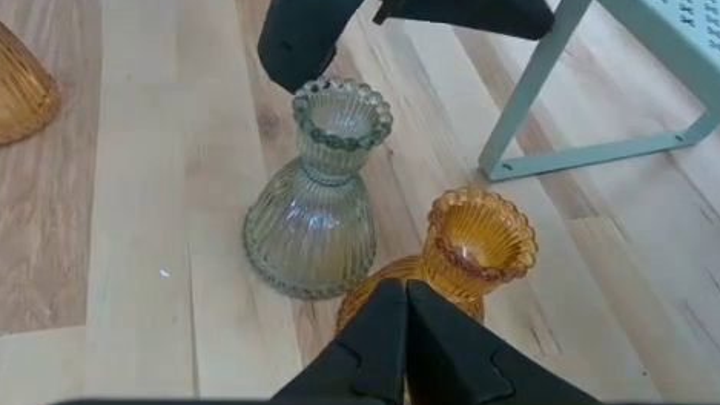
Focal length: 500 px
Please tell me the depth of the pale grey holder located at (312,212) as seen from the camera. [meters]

That's 0.217 meters.

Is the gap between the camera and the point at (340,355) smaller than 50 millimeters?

No.

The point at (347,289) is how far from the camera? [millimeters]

Maybe 236 millimeters.

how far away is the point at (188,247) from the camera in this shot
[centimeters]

The point at (188,247) sits about 23.6 centimeters away.

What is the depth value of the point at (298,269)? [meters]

0.227 meters.

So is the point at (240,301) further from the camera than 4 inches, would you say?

Yes.

